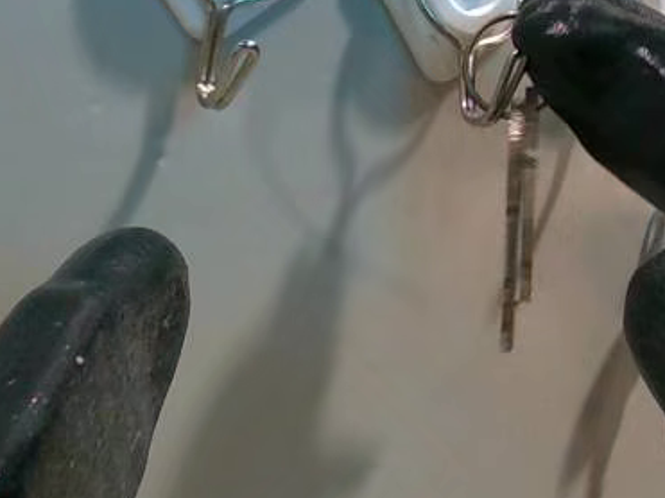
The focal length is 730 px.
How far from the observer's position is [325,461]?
18.9cm

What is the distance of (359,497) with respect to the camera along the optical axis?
0.655 feet

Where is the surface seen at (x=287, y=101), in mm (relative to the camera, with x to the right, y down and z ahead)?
(-9, -31, 153)

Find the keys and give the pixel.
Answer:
(518, 228)

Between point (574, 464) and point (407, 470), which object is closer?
point (407, 470)

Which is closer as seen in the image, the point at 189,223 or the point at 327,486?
the point at 189,223

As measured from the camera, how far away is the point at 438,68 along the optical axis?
0.568 ft

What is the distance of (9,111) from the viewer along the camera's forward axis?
0.128 m

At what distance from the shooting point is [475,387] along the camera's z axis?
8.30 inches

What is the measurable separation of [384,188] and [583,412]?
12.0 cm

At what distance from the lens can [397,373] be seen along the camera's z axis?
194mm

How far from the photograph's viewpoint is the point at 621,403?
253 mm

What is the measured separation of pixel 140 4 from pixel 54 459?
9.3cm

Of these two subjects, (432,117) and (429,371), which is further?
(429,371)

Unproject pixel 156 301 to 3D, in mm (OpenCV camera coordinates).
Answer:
(-21, 6, 88)

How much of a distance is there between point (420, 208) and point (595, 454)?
0.129 meters

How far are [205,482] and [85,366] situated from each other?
11.2 cm

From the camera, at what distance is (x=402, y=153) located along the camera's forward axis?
0.569ft
